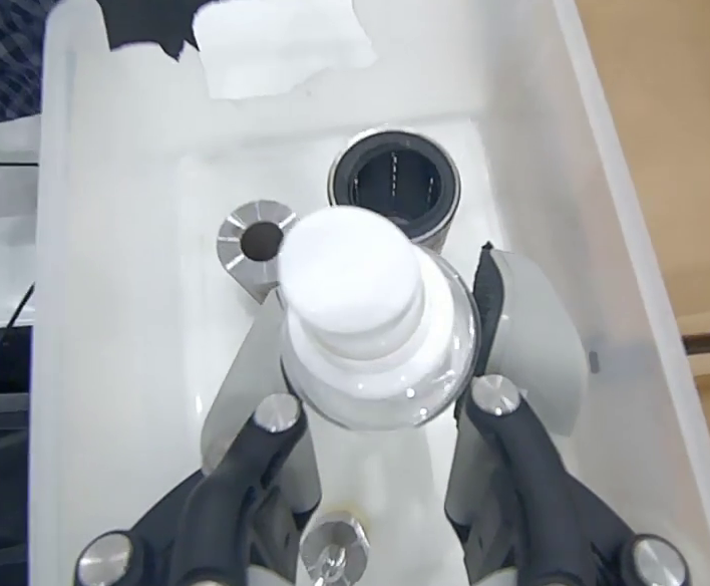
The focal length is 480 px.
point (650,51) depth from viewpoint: 27.3 cm
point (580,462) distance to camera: 20.4 cm
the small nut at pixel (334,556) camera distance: 17.3 cm
